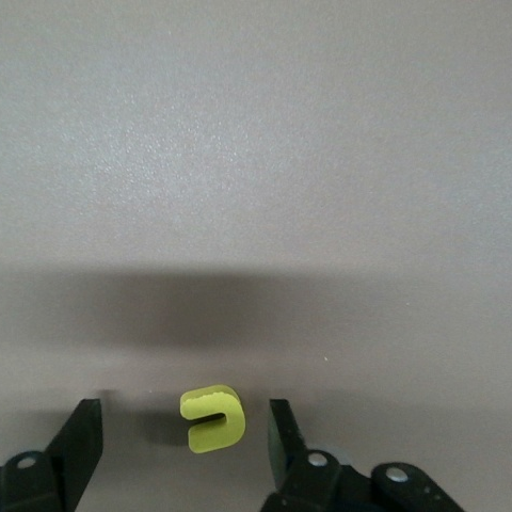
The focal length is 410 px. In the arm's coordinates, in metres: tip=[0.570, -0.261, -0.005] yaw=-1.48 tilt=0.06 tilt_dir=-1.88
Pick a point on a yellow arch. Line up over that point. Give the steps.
Yellow arch: at (213, 417)
Where the gripper would land: (184, 417)
Error right in the picture: about 0.012 m
Error up in the picture: about -0.002 m
Picture right, in the arm's axes = (cos(yaw), sin(yaw)) = (cos(-1.48), sin(-1.48)) = (0.091, -0.996)
Picture up, in the arm's axes = (-sin(yaw), cos(yaw)) = (0.996, 0.091)
Move = error right * picture right + error up * picture up = 0.012 * (0.091, -0.996) + (-0.002) * (0.996, 0.091) = (-0.001, -0.012) m
New position = tip + move = (0.570, -0.261) + (-0.001, -0.012) = (0.569, -0.273) m
Length of the move = sqrt((-0.001)^2 + (-0.012)^2) = 0.012 m
Lined up to begin with (within 0.02 m)? 0.012 < 0.02, so yes
